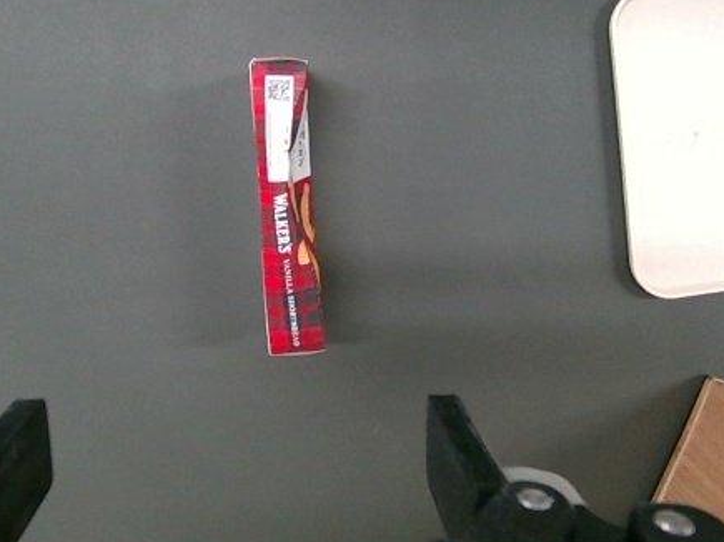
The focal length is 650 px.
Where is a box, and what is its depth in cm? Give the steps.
Position in the image: (278, 78)
Edges: (277, 59), (296, 352)
Size in pixels = √((296 − 277)² + (352 − 59)²) = 294 px
Real size ≈ 21.1 cm
Distance from the camera = focal length × real size / size in pixels = 650 × 21.1 / 294 = 46.6 cm
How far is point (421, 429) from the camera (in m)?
0.577
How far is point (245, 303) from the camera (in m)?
0.565
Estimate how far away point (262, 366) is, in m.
0.572
